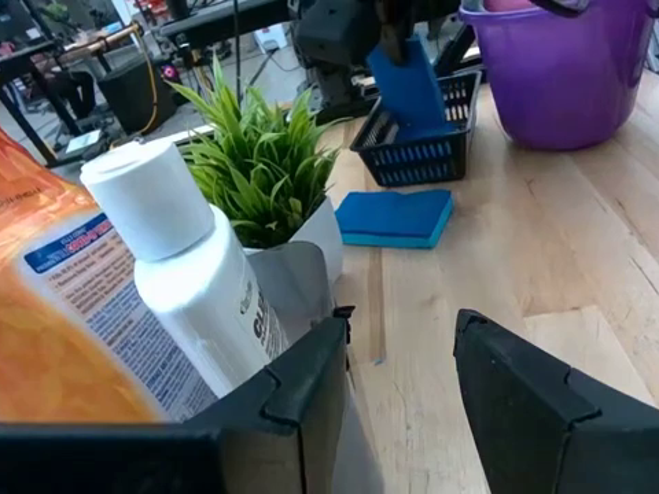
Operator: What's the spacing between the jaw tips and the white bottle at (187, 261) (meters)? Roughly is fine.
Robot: approx. 0.06 m
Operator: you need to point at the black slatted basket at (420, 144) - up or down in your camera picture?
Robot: up
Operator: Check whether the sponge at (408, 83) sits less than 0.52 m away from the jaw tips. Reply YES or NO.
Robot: YES
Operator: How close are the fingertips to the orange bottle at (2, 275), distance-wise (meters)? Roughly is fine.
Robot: approx. 0.13 m
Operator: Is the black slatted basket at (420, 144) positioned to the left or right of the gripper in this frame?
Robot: right
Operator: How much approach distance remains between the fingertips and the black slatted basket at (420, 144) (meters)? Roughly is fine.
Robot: approx. 0.31 m
